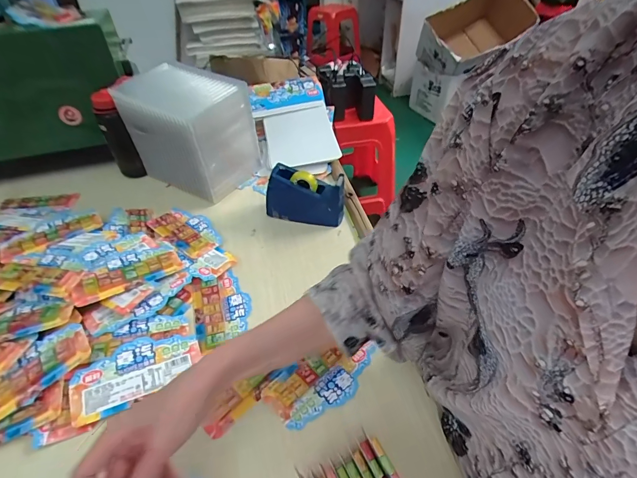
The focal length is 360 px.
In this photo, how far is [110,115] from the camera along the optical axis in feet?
2.22

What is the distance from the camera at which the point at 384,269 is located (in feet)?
1.17

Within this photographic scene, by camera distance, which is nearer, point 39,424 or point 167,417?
point 167,417

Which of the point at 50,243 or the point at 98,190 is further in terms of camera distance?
the point at 98,190

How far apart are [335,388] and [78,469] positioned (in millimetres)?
258

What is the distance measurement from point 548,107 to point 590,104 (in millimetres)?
19

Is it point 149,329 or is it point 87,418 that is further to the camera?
point 149,329

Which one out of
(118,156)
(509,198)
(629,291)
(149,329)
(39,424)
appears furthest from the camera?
(118,156)

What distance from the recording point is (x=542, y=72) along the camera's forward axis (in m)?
0.21

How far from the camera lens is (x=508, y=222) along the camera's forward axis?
0.24m

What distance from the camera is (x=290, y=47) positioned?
1872mm

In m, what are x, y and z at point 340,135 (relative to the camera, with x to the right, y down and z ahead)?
(0.074, -0.357, 1.242)

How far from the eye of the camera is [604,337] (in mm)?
163

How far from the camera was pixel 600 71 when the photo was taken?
0.610ft

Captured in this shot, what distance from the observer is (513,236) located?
24.1 centimetres

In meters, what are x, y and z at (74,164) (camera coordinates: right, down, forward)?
(-0.521, -0.160, 0.770)

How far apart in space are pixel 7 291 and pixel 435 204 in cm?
57.9

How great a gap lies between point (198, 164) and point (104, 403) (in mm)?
392

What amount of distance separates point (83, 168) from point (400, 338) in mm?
755

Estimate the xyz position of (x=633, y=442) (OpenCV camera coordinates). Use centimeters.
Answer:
(15.1, 9.8, 17.3)

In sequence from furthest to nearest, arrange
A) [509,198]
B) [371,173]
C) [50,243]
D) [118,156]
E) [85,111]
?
1. [371,173]
2. [85,111]
3. [118,156]
4. [50,243]
5. [509,198]

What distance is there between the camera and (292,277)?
577 millimetres

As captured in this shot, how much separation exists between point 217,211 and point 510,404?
0.56 metres
